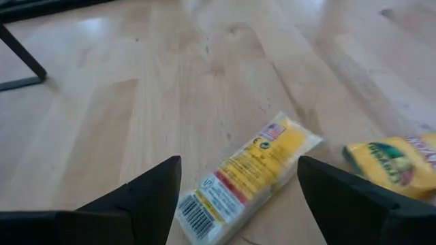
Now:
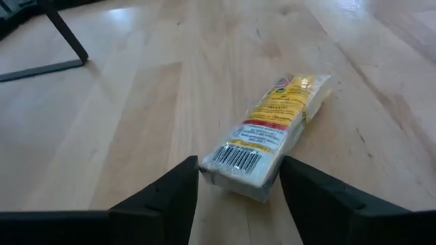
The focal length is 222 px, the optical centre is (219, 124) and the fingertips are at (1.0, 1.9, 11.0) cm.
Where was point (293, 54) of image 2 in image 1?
[235, 72]
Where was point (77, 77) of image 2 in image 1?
[35, 94]
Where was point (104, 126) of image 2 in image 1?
[62, 144]
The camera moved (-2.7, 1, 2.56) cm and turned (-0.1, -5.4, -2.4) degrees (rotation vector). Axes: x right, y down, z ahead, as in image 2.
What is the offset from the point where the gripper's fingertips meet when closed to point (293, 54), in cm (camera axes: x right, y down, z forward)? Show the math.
Same point in image 1: (235, 72)
Lens distortion: small
With the camera's turn undone = (235, 72) rotated by (0.1, 5.4, 2.4) degrees = (258, 72)
Shift in x = 258 − 293 = -35 px
Pixels from centre = 258 − 219 = 39 px
Depth = (focal length × move right − pixels from centre × move ahead) / shift = (222 × (-2.7) − 39 × 2.56) / (-35) = (-599.4 − 99.84) / (-35) = -699.24 / (-35) = 20.0 cm
Right of the camera = (x − centre x) × depth / focal length = (293 − 219) × 20.0 / 222 = 6.7 cm
Down from the camera = (y − centre y) × depth / focal length = (54 − 124) × 20.0 / 222 = -6.3 cm
Offset = (right, down, depth) − fingertips = (6.7, -6.3, 20.0) − (1.0, 1.9, 11.0) = (5.7, -8.2, 9.0) cm
Is that point where the fingertips would close? no
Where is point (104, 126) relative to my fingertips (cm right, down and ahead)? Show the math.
Same point in image 1: (62, 144)
Lens distortion: small, but the parallax is too slight for a reliable depth
Estimated depth ≈ 18.0 cm
Right of the camera = (x − centre x) × depth / focal length = (104 − 219) × 18.0 / 222 = -9.3 cm
Down from the camera = (y − centre y) × depth / focal length = (126 − 124) × 18.0 / 222 = 0.2 cm
Offset = (right, down, depth) − fingertips = (-9.3, 0.2, 18.0) − (1.0, 1.9, 11.0) = (-10.3, -1.7, 7.0) cm
Is that point where the fingertips would close? no
